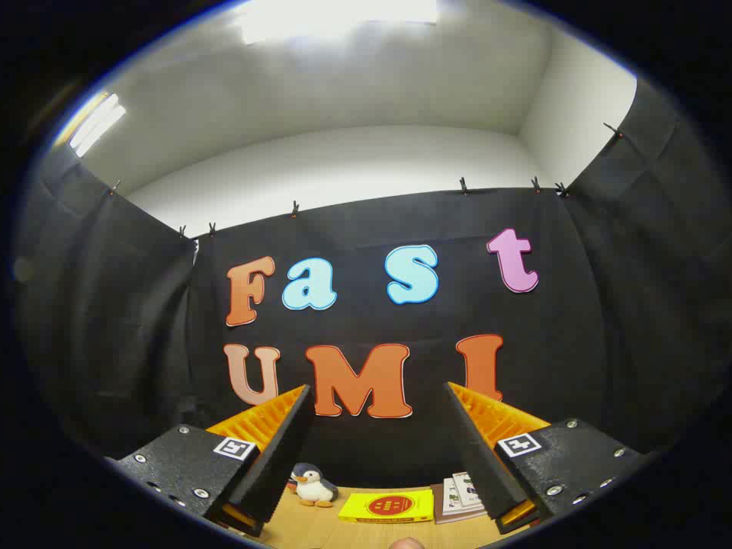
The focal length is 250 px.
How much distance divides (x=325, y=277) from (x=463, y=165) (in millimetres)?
1235

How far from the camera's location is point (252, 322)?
90.9 centimetres

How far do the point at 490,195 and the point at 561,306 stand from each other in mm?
528

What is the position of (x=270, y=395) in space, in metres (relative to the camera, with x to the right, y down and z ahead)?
(-0.373, 0.523, 0.801)

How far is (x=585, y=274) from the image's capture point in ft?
2.081

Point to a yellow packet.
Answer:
[388,505]

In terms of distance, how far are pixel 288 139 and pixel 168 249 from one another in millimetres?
1281

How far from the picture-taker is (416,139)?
148.9cm

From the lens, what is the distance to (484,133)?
1475mm

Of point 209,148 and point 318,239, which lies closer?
point 318,239

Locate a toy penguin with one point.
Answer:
(314, 484)

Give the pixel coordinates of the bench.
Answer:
(316, 529)

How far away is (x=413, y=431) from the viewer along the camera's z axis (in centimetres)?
65.0

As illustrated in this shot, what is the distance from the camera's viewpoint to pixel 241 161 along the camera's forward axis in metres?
1.608

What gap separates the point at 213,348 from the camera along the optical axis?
92.3cm

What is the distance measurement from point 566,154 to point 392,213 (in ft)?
4.317

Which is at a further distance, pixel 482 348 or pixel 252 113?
pixel 252 113

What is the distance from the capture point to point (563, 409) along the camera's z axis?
527 millimetres

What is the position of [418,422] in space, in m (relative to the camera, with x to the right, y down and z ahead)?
(0.163, 0.541, 0.657)

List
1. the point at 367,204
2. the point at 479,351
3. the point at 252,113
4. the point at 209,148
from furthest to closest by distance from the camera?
1. the point at 209,148
2. the point at 252,113
3. the point at 367,204
4. the point at 479,351
